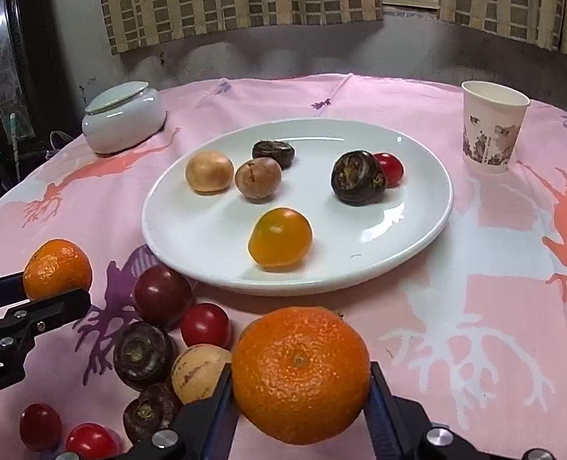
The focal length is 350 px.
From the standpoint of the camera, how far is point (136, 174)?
400 mm

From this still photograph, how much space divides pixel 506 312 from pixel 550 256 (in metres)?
0.07

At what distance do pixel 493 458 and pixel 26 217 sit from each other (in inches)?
20.63

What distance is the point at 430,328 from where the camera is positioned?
189 mm

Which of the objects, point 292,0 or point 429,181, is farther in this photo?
point 292,0

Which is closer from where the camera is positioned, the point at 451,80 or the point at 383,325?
the point at 383,325

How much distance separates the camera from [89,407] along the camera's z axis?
0.18 m

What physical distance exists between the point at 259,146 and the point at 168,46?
3.347ft

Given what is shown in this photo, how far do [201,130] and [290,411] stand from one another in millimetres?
437

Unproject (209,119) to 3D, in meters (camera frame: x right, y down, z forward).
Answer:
(-0.109, -0.166, 0.491)

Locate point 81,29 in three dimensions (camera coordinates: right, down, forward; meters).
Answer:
(-0.845, -0.880, 1.107)

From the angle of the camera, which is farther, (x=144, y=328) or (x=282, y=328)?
(x=144, y=328)

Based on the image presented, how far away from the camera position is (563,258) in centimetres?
20.3

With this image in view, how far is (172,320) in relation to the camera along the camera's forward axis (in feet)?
0.67

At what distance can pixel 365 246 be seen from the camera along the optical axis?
0.804 ft

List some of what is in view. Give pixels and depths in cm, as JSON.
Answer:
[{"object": "lidded white jar", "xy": [124, 116], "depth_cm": 45.7}, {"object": "paper cup", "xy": [494, 125], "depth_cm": 27.8}, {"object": "cloth", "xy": [535, 367], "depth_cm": 15.0}, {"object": "plate", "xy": [194, 249], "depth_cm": 26.6}, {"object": "small red tomato", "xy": [390, 168], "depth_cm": 29.2}, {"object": "dark fruit", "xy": [357, 178], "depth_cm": 27.4}]

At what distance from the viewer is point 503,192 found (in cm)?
28.1

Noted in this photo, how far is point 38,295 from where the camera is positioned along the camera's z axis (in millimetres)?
161
